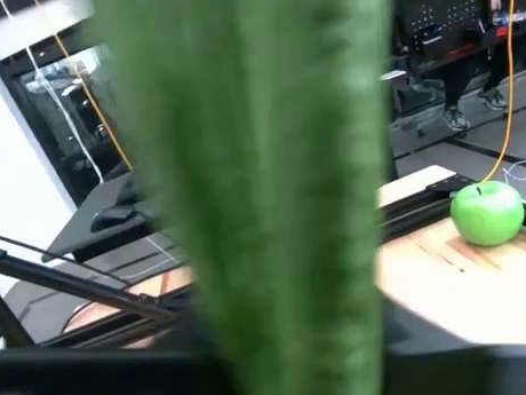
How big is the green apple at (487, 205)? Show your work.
True size: about 8.2 cm
Endpoints: (487, 181), (487, 245)
Size in the image = 245 - 181 = 64 px
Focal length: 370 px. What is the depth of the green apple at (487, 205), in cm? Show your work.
Depth = focal length * true size / size in the image = 370 * 8.2 / 64 = 47.4 cm
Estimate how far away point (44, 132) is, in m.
3.266
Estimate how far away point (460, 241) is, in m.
0.502
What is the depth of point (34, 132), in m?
3.180
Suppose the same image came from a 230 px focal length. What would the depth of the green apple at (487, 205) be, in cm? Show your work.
Depth = focal length * true size / size in the image = 230 * 8.2 / 64 = 29.5 cm
